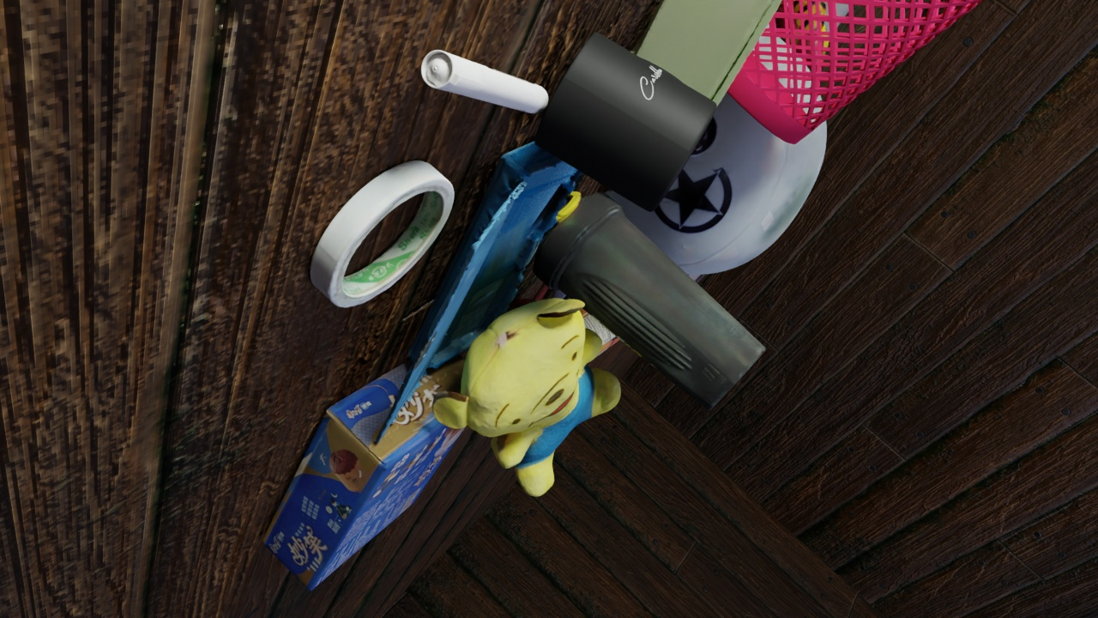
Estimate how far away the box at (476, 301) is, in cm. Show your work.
Edge pixels: (539, 146), (379, 434)
Actual size across the line of sight ≈ 24.6 cm
Size in the image = √((539 - 379)² + (434 - 146)²) = 329 px
Focal length ≈ 790 px
Distance from the camera = focal length × actual size / size in the image = 790 × 24.6 / 329 = 59.1 cm
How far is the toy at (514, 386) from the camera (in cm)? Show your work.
Edge pixels: (583, 302), (478, 433)
Actual size across the line of sight ≈ 14.5 cm
Size in the image = √((583 - 478)² + (433 - 302)²) = 168 px
Distance from the camera = focal length × actual size / size in the image = 790 × 14.5 / 168 = 68.2 cm
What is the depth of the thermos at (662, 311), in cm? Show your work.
Edge pixels: (558, 223), (731, 389)
Actual size across the line of sight ≈ 20.4 cm
Size in the image = √((731 - 558)² + (389 - 223)²) = 240 px
Distance from the camera = focal length × actual size / size in the image = 790 × 20.4 / 240 = 67.1 cm
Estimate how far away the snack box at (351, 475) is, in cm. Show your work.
Edge pixels: (461, 359), (308, 587)
Actual size across the line of sight ≈ 25.1 cm
Size in the image = √((461 - 308)² + (587 - 359)²) = 275 px
Distance from the camera = focal length × actual size / size in the image = 790 × 25.1 / 275 = 72.1 cm
